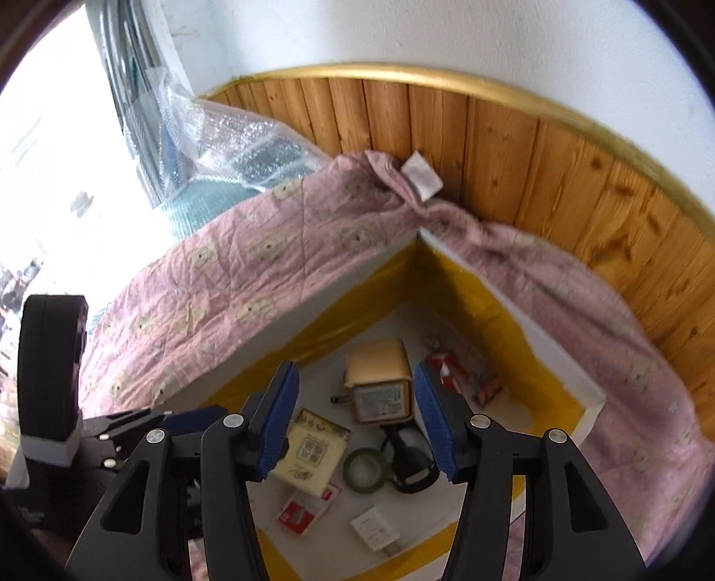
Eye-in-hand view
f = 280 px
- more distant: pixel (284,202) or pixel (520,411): pixel (284,202)
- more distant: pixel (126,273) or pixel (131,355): pixel (126,273)
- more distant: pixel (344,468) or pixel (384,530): pixel (344,468)
